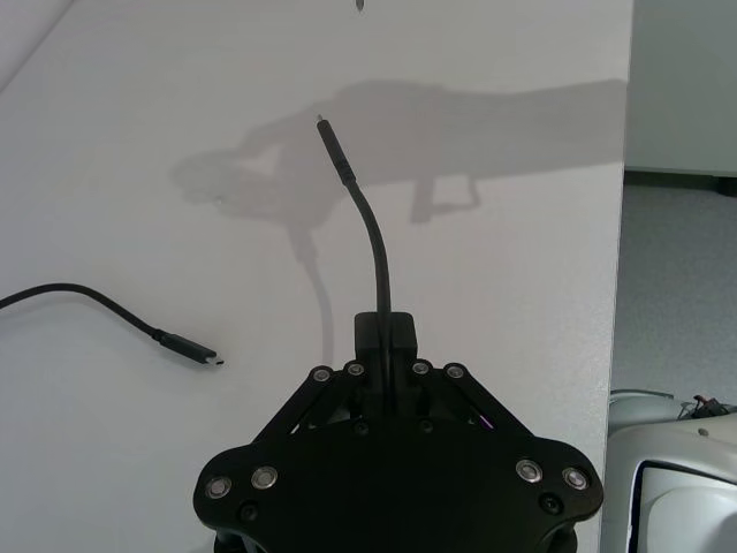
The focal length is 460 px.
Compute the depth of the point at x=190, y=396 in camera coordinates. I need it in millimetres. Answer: 228mm, roughly.
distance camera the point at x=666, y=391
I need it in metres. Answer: 1.049m or so.
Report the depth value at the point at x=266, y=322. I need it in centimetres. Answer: I'd estimate 24.4cm.
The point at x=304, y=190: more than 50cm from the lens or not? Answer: Nope.
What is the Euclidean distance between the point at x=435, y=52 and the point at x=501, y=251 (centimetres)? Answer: About 17.3cm apart.
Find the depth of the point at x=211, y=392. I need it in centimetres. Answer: The depth is 22.8cm.
